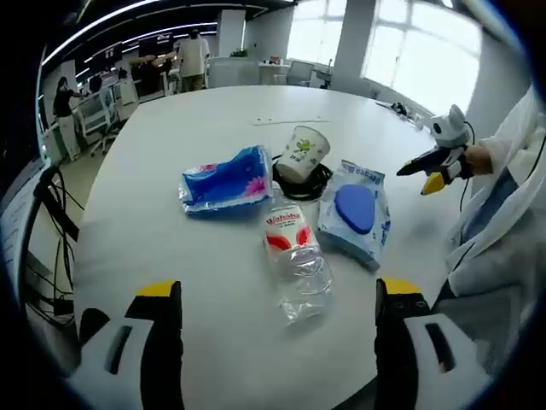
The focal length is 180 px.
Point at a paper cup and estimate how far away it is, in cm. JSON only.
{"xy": [308, 145], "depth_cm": 27.1}
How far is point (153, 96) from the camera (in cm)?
154.0
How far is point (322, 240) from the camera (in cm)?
23.9
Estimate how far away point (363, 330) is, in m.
0.155
